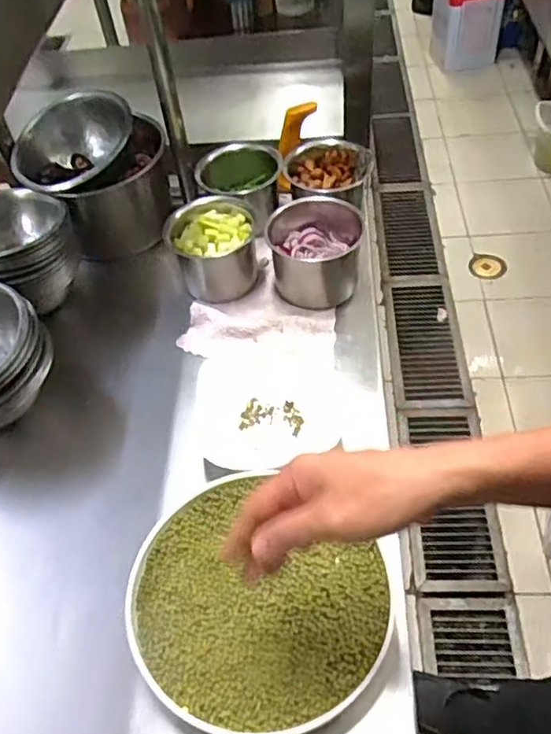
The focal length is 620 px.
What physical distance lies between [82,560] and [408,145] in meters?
2.273

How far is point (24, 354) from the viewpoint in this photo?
66.2 centimetres

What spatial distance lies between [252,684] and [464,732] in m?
0.903

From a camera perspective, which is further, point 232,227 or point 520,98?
point 520,98

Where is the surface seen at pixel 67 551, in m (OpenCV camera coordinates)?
(-0.218, 0.193, 0.644)

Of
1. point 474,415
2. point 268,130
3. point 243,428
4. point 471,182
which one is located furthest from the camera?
point 471,182

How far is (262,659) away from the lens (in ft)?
1.620

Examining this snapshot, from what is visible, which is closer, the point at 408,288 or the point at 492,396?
the point at 492,396

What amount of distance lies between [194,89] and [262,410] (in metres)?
0.717

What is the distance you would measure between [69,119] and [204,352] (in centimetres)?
38.2

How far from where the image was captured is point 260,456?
2.163ft

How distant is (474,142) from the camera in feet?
8.121

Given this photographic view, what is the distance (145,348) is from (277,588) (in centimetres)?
38.0

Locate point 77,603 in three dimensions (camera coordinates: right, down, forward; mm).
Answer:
(-198, 236, 613)

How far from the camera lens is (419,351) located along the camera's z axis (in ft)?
6.077

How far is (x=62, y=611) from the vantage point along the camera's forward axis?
609mm

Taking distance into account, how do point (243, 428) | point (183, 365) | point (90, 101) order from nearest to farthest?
point (243, 428)
point (183, 365)
point (90, 101)

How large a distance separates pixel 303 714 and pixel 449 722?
889 millimetres

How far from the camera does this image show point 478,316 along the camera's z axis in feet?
6.318

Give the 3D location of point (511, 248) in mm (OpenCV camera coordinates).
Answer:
(774, -387, 2065)

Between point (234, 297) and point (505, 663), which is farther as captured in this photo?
point (505, 663)

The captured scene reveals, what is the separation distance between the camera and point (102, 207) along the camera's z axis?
2.818ft

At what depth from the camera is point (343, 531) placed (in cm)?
36.4
